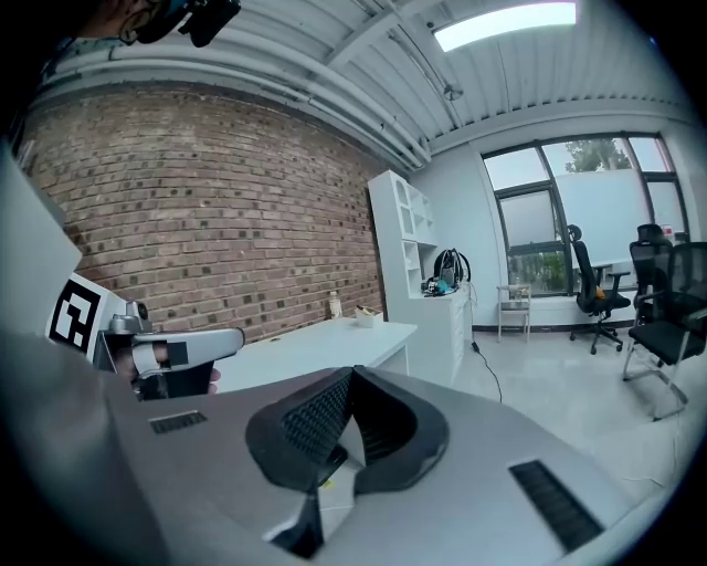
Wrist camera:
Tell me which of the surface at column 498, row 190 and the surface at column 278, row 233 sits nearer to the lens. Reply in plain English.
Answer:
The nearer one is the surface at column 278, row 233.
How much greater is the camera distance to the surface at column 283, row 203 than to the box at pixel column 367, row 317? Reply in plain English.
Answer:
The gap is 5.7 inches.
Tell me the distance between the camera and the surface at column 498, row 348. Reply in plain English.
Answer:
Close to 56.7 inches.
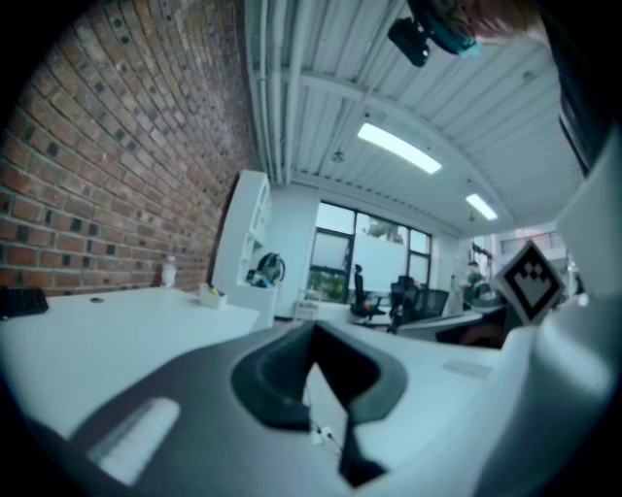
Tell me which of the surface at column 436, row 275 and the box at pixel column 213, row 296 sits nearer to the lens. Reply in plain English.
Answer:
The nearer one is the box at pixel column 213, row 296.
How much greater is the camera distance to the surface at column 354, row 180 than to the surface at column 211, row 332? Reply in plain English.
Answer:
The gap is 94.9 inches.
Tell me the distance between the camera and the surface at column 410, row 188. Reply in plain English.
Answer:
Close to 103.9 inches.
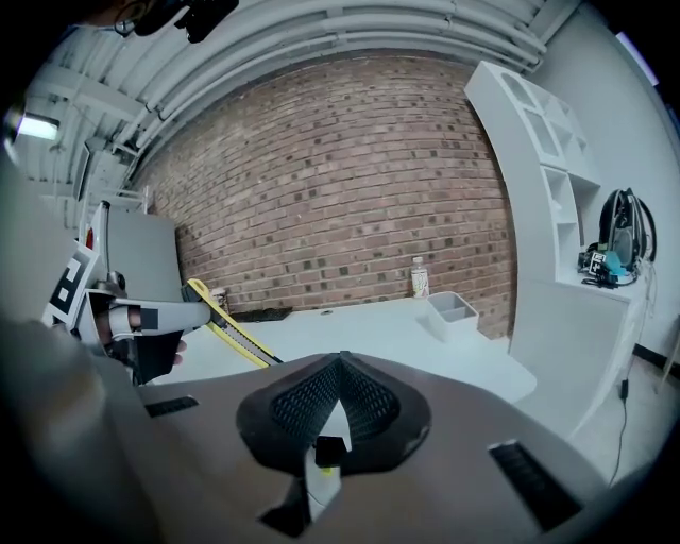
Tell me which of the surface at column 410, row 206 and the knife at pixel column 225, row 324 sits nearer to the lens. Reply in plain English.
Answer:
The nearer one is the knife at pixel column 225, row 324.
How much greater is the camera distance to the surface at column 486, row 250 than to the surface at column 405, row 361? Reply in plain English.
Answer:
The gap is 14.4 inches.
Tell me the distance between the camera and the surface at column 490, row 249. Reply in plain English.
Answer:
Close to 26.1 inches.
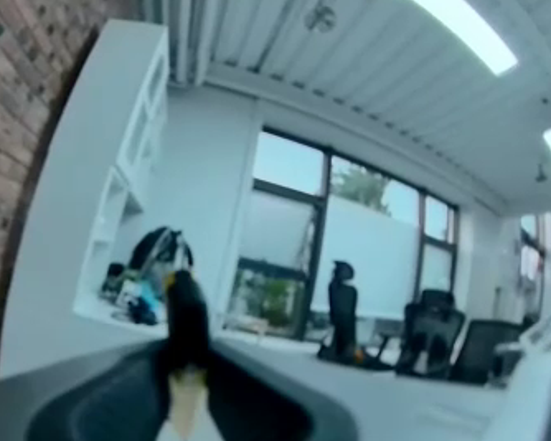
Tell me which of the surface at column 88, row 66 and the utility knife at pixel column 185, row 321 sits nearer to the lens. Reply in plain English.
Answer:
The nearer one is the utility knife at pixel column 185, row 321.
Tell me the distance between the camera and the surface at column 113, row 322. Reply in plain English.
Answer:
Close to 23.8 inches.
